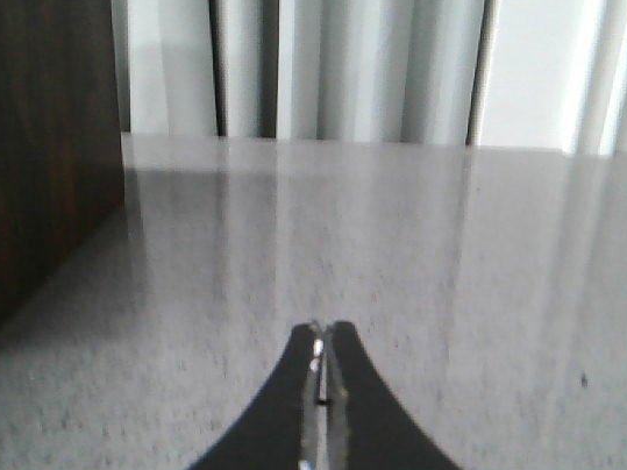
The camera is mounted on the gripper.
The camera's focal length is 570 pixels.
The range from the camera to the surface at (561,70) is 693 mm.
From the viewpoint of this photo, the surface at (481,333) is 322 mm away.
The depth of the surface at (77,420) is 252 mm.
